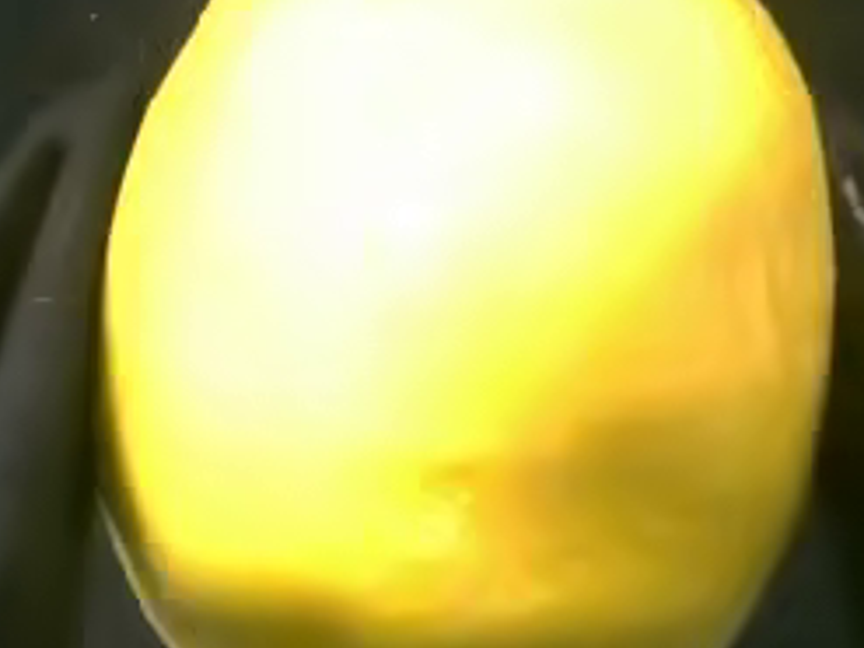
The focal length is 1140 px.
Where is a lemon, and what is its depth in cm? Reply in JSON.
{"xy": [470, 239], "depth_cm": 7.7}
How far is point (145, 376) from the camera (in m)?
0.09
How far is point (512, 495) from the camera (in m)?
0.08
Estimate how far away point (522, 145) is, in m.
0.08
